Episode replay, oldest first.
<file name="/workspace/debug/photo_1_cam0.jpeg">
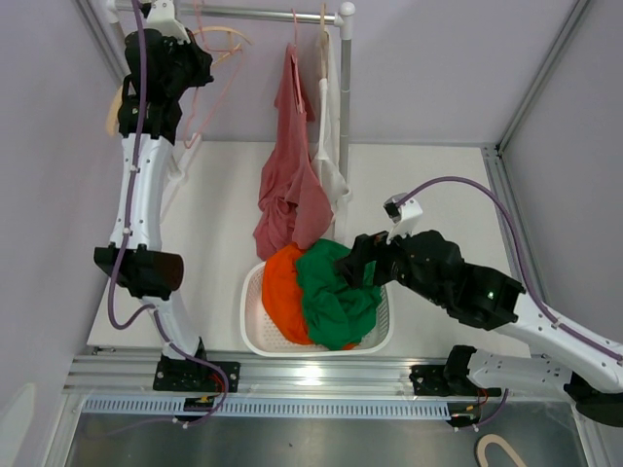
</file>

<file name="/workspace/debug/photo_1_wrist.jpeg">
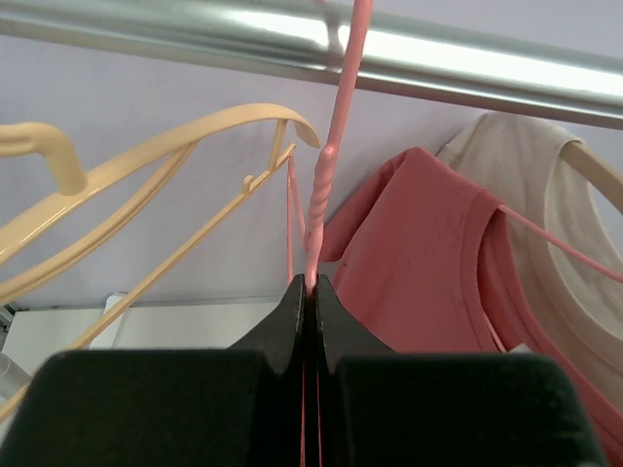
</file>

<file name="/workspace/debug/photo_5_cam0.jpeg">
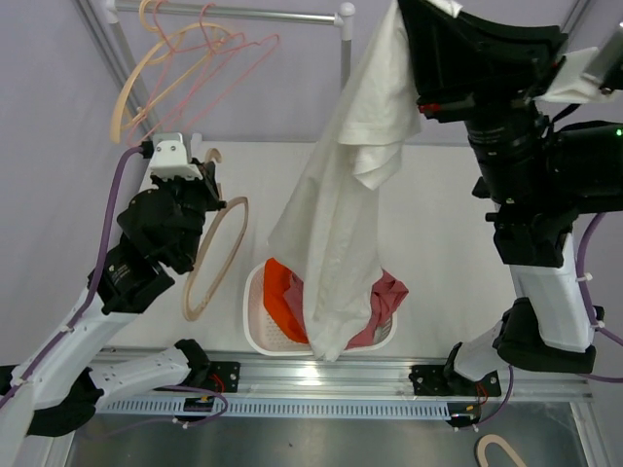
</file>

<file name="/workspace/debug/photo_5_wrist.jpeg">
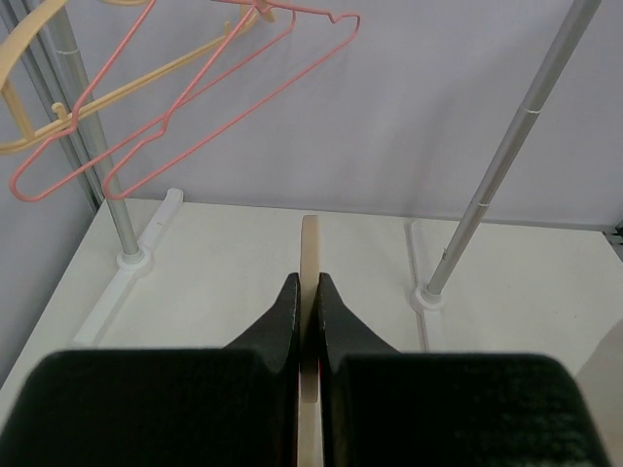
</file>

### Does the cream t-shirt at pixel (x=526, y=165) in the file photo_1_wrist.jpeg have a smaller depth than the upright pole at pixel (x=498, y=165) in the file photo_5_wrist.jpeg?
Yep.

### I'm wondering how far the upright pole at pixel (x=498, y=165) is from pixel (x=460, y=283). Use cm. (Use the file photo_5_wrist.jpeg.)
About 33.2 centimetres.

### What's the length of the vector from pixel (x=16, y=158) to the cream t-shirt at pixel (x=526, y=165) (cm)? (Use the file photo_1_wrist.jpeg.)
About 47.9 centimetres.

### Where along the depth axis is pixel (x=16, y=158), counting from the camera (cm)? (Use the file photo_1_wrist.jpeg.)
About 36.1 centimetres.

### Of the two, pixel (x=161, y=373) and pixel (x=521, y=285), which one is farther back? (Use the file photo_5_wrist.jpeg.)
Pixel (x=521, y=285).

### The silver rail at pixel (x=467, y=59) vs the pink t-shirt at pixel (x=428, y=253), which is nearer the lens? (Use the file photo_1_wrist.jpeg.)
The silver rail.

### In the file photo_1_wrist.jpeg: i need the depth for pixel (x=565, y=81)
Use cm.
About 10.9 centimetres.

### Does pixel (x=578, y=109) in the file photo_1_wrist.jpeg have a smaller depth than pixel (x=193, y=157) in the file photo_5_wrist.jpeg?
Yep.

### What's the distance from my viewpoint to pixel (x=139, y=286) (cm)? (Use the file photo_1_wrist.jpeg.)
About 54.8 centimetres.

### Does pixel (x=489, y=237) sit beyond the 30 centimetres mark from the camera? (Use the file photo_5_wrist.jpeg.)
Yep.

